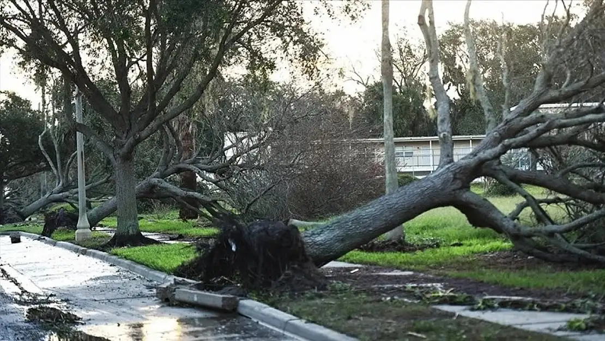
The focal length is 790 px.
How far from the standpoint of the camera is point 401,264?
14492 millimetres

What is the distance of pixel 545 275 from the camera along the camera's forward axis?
11.9 m

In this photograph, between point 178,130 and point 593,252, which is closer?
point 593,252

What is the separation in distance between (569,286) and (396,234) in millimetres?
7504

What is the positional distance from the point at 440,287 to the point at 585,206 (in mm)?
4930

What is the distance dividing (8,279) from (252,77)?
9.14m

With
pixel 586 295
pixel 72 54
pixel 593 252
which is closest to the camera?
pixel 586 295

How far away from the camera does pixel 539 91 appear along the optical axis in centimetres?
1484

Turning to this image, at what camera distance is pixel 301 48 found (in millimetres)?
20953

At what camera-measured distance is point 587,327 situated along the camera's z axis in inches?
311

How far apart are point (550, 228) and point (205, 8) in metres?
9.06

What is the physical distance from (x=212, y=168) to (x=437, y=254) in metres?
12.4

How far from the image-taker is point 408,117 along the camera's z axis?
58.2 metres

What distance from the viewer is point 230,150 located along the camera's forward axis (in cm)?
3162

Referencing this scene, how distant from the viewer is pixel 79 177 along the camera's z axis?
27.3 meters

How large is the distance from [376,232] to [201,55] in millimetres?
8245

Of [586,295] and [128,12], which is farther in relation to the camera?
[128,12]

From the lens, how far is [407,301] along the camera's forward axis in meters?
10.2

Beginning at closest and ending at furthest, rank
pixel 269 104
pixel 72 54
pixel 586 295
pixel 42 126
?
pixel 586 295
pixel 72 54
pixel 269 104
pixel 42 126

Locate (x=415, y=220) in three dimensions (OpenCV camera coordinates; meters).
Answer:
(3.19, 1.42, 22.50)

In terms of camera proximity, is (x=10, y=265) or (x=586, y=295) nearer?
(x=586, y=295)

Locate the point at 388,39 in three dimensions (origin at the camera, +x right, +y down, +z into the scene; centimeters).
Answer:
(190, -288, 1752)

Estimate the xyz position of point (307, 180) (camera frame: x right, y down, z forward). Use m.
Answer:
(0.17, 0.32, 25.75)
